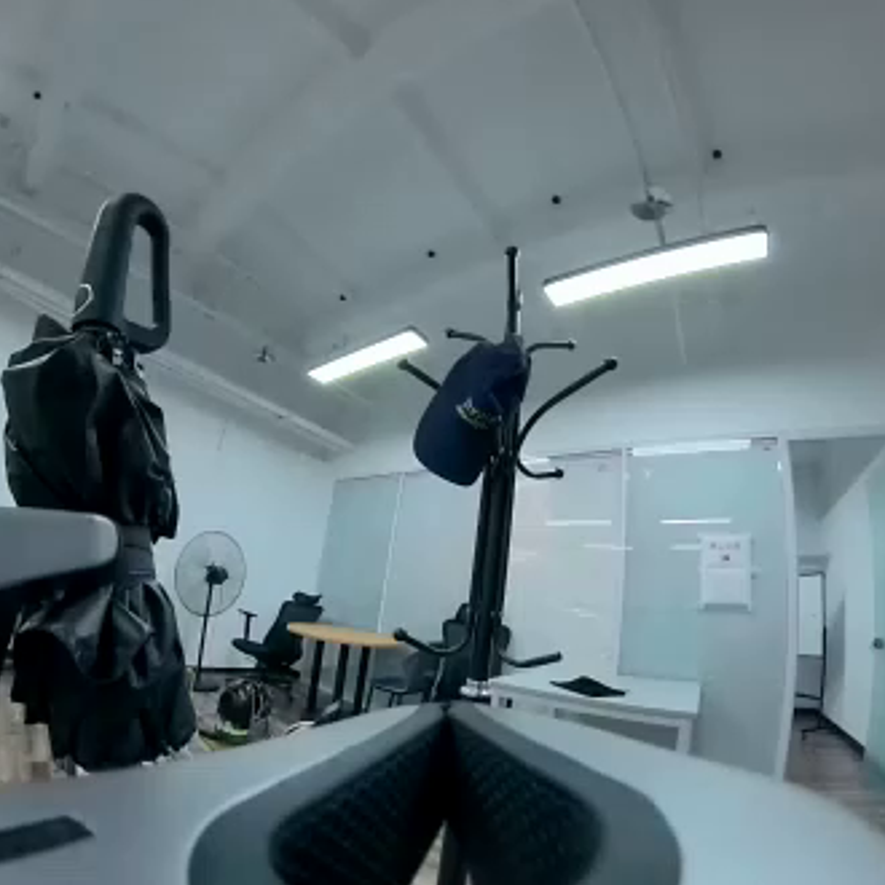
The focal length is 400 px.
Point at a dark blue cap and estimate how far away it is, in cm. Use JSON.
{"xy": [484, 387], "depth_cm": 57.7}
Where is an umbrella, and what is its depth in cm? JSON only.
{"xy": [97, 653], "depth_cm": 12.9}
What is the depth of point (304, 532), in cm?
445.4
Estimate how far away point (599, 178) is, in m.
2.189
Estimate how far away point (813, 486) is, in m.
2.283
